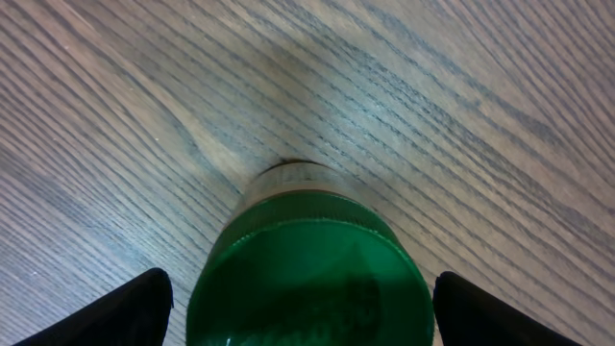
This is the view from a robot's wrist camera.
Q: State the up/down offset of the green-lidded jar from the gripper's pointing line in the gripper's own frame. In metres, please.
A: 0.014 up
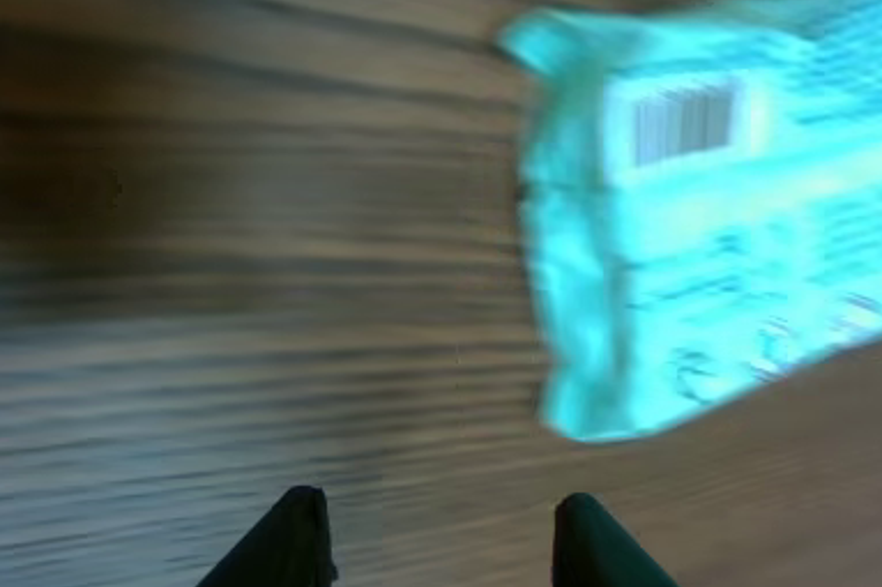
Q: State the up/down offset of the pale green printed foil packet from the gripper's pointing line in the gripper's own frame. In metres, please.
A: 0.033 up
